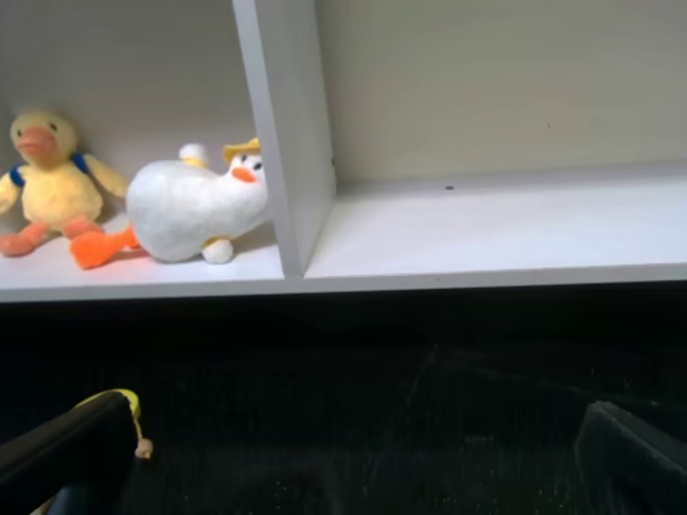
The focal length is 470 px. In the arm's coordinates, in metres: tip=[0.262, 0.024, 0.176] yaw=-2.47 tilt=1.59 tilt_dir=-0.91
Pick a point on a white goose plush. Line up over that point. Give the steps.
White goose plush: pixel (193, 208)
Going straight down, the gripper lands: below the image
Error right in the image: about -0.127 m
Error up in the image: about 0.242 m
Image right, in the arm's axes = (cos(yaw), sin(yaw)) = (cos(-2.47), sin(-2.47)) = (-0.783, -0.622)
Image up, in the arm's axes = (-sin(yaw), cos(yaw)) = (0.622, -0.783)
Move = error right * image right + error up * image up = -0.127 * (-0.783, -0.622) + 0.242 * (0.622, -0.783) = (0.250, -0.110) m
New position = tip + move = (0.262, 0.024) + (0.250, -0.110) = (0.512, -0.086) m
Distance to move = sqrt(0.250^2 + (-0.110)^2) = 0.273 m
Lined up before the move (within 0.02 m)? 0.273 >= 0.02, so no
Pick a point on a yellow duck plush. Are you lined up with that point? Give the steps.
Yellow duck plush: pixel (40, 182)
Going straight down, the gripper lands: below the image
Error right in the image: about -0.289 m
Error up in the image: about 0.320 m
Image right, in the arm's axes = (cos(yaw), sin(yaw)) = (cos(-2.47), sin(-2.47)) = (-0.783, -0.622)
Image up, in the arm's axes = (-sin(yaw), cos(yaw)) = (0.622, -0.783)
Move = error right * image right + error up * image up = -0.289 * (-0.783, -0.622) + 0.320 * (0.622, -0.783) = (0.425, -0.071) m
New position = tip + move = (0.262, 0.024) + (0.425, -0.071) = (0.687, -0.047) m
Distance to move = sqrt(0.425^2 + (-0.071)^2) = 0.431 m
Lined up (within 0.02 m)? 0.431 >= 0.02, so no
